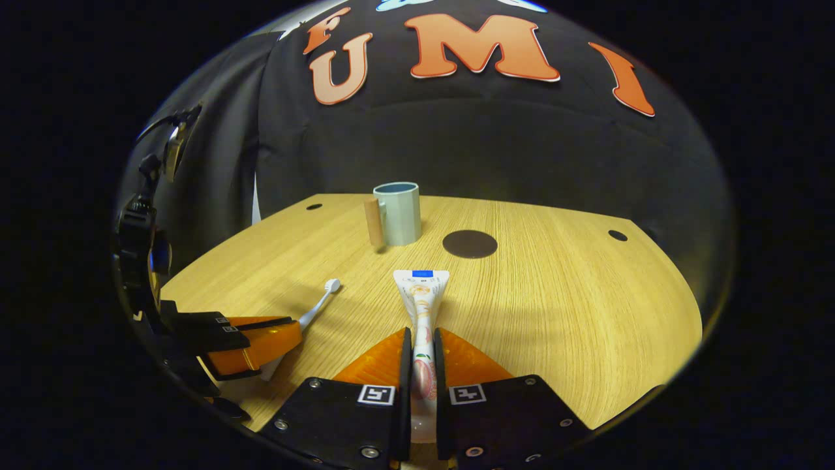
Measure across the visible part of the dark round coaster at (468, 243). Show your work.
Physical size ≈ 8.9 cm
Edges: (443, 244), (497, 244)
Apparent size = 497 - 443 = 54 px
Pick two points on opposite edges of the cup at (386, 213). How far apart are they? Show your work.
Physical size ≈ 8.3 cm
Edges: (366, 215), (419, 212)
Apparent size = √((419 - 366)² + (215 - 212)²) = 53 px
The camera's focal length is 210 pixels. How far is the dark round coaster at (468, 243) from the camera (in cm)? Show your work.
Distance from the camera = focal length · physical size / apparent size = 210 · 8.9 / 54 = 34.6 cm
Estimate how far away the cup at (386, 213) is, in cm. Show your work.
Distance from the camera = focal length · physical size / apparent size = 210 · 8.3 / 53 = 32.9 cm
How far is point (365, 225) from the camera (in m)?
0.421
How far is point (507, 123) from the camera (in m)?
0.368
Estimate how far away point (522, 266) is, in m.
0.267
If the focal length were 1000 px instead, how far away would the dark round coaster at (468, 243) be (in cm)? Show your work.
Distance from the camera = focal length · physical size / apparent size = 1000 · 8.9 / 54 = 164.8 cm
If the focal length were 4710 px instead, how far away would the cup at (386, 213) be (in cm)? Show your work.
Distance from the camera = focal length · physical size / apparent size = 4710 · 8.3 / 53 = 737.6 cm
